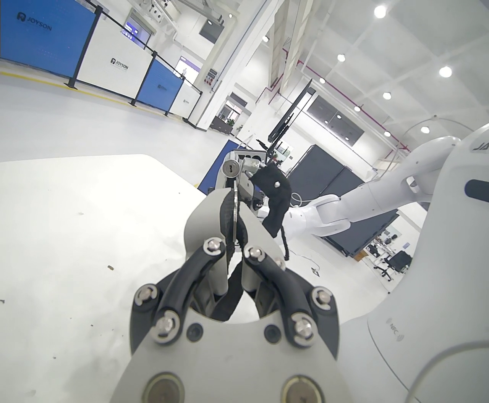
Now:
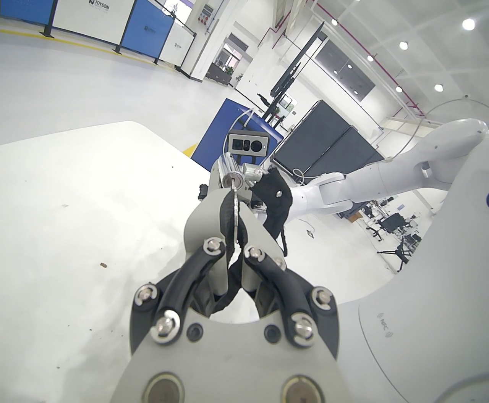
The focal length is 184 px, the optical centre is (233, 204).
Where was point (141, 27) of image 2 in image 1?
[155, 85]
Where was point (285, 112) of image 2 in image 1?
[282, 157]
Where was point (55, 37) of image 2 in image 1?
[78, 89]
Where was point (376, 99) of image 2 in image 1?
[367, 143]
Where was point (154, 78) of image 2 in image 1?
[163, 127]
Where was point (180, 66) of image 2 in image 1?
[187, 118]
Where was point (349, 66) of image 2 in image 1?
[338, 116]
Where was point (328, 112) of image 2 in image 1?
[322, 154]
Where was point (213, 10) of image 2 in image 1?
[217, 73]
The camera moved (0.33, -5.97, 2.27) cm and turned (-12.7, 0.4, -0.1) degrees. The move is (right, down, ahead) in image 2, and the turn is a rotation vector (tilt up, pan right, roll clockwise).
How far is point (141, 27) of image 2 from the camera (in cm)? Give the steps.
Match in image 1: (155, 85)
Lens distortion: too large to triangulate
Depth ≈ 343.8 cm
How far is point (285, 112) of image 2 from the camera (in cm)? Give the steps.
Match in image 1: (282, 157)
Lens distortion: small
With the camera's turn undone = (282, 157) rotated by (12.7, -0.4, 0.1) degrees = (285, 110)
Parallax in y = 110 - 112 = -2 px, too small to triangulate
Depth ≈ 606.9 cm
